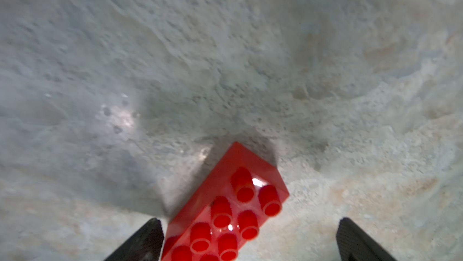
### hmm, the red lego brick at 225,214... left of my hand or right?
left

### According to the camera on the gripper, do we move up or down to point at the red lego brick at 225,214?
up

### Find the depth of the red lego brick at 225,214. A rough figure will do.
78 millimeters

